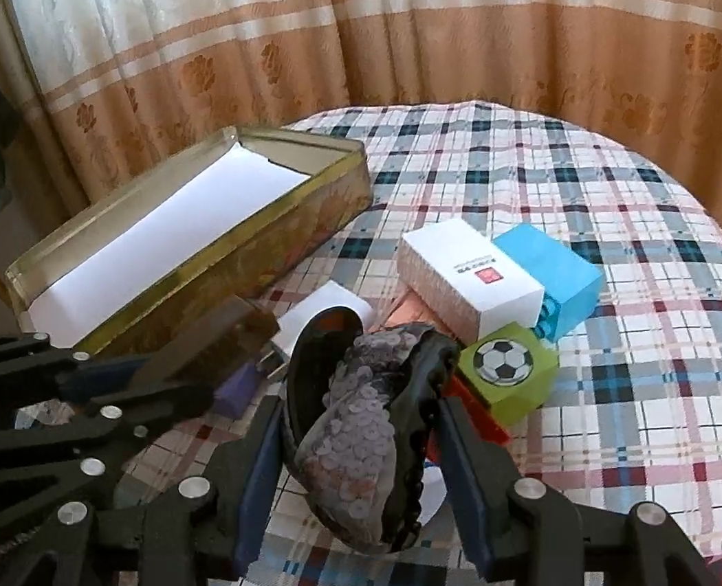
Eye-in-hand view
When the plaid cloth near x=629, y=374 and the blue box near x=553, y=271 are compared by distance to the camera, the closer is the plaid cloth.
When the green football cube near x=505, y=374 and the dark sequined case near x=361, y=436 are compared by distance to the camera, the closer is the dark sequined case.
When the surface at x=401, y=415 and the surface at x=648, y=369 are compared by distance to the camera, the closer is the surface at x=401, y=415.
